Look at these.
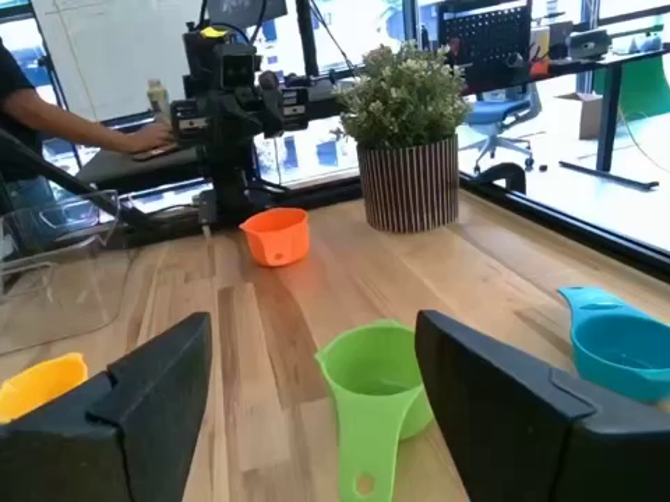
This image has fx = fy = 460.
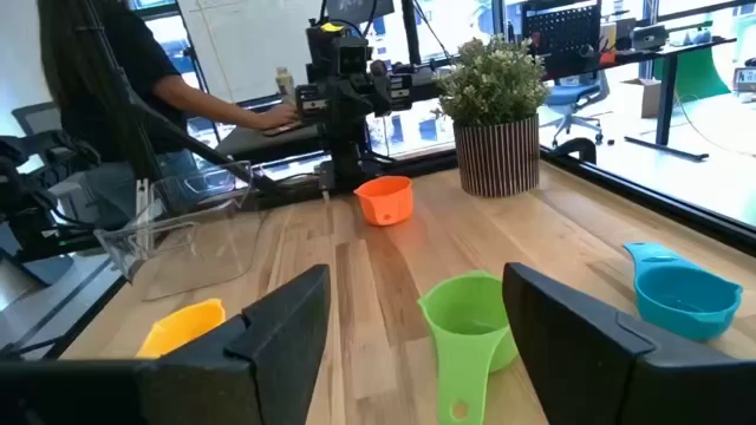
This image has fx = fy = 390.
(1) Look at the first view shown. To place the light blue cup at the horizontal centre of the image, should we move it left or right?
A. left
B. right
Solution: A
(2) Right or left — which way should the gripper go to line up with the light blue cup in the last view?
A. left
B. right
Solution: B
